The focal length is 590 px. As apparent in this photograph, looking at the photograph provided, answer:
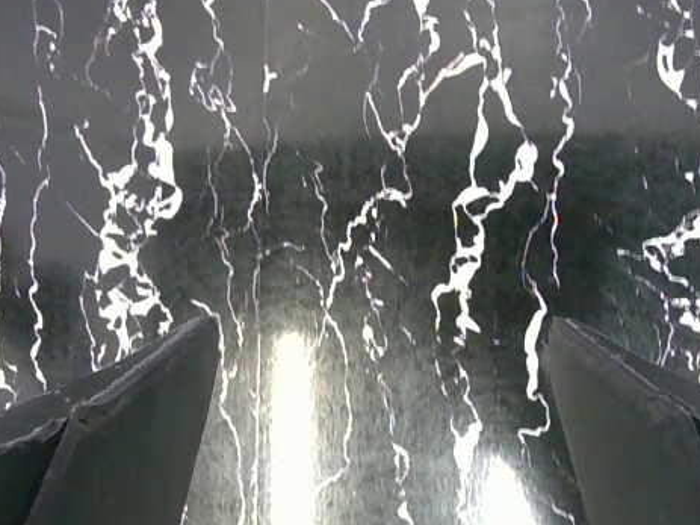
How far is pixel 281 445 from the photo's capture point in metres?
0.36

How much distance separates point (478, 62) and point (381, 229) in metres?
0.11

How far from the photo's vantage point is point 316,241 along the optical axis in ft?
1.15

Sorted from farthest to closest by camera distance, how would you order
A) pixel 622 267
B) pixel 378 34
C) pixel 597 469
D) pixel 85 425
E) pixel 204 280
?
1. pixel 204 280
2. pixel 378 34
3. pixel 622 267
4. pixel 597 469
5. pixel 85 425

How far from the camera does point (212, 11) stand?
1.203ft

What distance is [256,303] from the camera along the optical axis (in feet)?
1.19

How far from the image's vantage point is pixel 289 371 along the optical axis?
35.7 cm

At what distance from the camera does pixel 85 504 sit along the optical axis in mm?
88

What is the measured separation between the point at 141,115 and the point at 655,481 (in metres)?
0.36

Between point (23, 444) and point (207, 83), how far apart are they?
1.057ft

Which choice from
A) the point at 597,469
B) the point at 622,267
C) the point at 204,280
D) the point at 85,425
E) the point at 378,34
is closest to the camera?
the point at 85,425

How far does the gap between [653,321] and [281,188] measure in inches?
8.72

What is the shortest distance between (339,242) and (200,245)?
89mm

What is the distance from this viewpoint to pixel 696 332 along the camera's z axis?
29.8cm

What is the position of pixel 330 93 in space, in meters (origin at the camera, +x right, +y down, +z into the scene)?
(-0.011, -0.100, 0.348)

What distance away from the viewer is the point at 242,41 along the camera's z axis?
0.36m

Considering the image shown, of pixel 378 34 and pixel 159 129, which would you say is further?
pixel 159 129

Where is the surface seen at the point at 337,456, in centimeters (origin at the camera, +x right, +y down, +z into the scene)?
(-0.7, 11.3, 34.9)

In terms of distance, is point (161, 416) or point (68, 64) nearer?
point (161, 416)

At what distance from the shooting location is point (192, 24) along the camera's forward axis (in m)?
0.37

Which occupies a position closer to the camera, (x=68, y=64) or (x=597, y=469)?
(x=597, y=469)

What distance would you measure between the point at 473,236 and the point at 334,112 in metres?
0.11

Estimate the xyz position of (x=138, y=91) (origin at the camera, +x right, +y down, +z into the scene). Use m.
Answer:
(-0.133, -0.108, 0.380)
